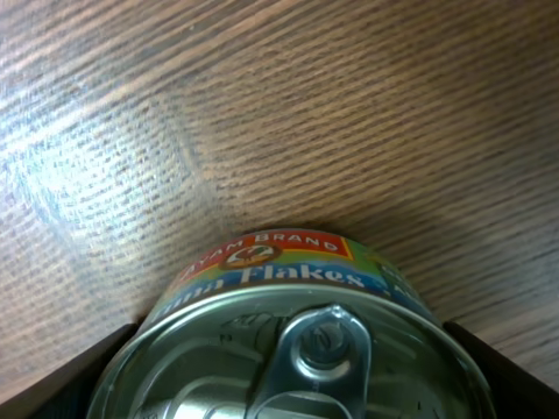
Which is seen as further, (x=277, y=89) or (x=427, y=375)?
(x=277, y=89)

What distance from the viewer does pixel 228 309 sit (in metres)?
0.062

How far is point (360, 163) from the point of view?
3.42 inches

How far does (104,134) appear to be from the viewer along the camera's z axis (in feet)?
0.279

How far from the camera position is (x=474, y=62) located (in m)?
0.081

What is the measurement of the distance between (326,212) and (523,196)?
0.157 ft

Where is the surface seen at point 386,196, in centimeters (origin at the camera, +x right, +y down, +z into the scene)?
(2.5, -0.3, 8.9)

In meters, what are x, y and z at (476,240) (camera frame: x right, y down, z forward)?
(0.049, 0.008, 0.092)

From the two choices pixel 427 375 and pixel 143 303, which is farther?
pixel 143 303

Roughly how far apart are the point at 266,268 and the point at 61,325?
0.063 metres

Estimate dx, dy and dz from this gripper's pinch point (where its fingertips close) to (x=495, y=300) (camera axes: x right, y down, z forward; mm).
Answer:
(54, -10, 1)

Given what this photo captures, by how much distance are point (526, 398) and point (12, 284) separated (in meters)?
0.112

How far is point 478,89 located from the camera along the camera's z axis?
0.270 feet

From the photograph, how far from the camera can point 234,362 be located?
63 millimetres

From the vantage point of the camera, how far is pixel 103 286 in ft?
0.310

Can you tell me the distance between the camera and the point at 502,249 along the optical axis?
0.302ft

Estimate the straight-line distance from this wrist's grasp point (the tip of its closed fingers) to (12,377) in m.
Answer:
0.074

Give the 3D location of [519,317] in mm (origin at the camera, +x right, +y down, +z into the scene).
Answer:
(64, 29, 97)

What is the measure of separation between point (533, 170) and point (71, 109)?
0.350 ft

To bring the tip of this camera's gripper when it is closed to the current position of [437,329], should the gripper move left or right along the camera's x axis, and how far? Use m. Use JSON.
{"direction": "right", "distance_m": 0.023}

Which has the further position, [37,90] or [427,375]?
[37,90]

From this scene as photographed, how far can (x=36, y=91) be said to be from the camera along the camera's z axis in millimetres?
83

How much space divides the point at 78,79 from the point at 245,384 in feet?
0.233

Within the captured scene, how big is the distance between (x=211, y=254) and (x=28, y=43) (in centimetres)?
5.9
